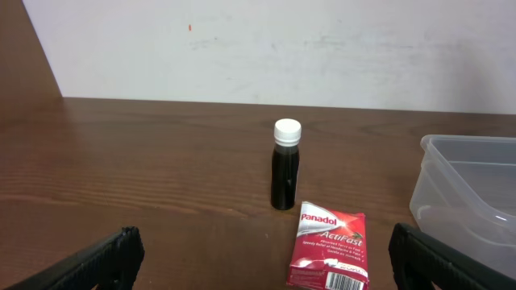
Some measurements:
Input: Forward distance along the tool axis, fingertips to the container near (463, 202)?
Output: 12.2 centimeters
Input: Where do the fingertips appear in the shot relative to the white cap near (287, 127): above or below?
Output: Below
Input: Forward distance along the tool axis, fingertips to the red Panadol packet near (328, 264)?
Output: 9.1 centimeters
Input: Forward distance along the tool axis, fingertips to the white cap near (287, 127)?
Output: 19.6 centimeters
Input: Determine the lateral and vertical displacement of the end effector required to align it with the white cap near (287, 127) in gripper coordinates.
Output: Right 3.0 centimeters; down 3.6 centimeters
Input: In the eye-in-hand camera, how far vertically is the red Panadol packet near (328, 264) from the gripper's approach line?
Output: Down 12.5 centimeters
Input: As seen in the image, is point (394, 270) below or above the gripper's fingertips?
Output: Below
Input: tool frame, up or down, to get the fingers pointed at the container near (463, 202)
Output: Down
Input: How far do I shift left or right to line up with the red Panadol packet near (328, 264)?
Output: Right 6.2 centimeters
